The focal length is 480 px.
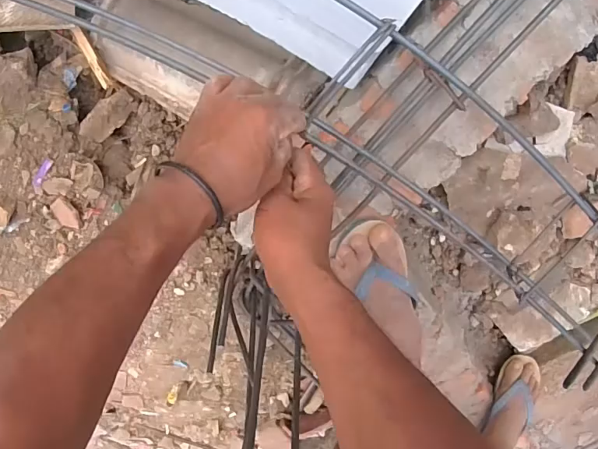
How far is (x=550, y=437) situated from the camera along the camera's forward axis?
3.455ft

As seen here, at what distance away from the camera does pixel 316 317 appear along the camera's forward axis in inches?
14.25

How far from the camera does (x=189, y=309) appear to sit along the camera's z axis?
950mm

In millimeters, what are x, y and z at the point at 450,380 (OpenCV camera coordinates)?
(295, 282, 847)

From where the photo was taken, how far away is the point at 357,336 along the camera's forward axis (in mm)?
340

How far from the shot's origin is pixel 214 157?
13.41 inches

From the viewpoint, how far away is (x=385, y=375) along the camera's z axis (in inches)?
12.62

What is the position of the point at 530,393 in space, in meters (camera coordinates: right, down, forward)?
(0.490, 0.316, 0.861)

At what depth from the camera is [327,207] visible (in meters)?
0.416

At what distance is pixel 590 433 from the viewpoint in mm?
1048

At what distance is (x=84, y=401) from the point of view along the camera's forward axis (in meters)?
0.253

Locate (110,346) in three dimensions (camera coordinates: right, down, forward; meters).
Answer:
(-0.118, 0.074, 0.276)
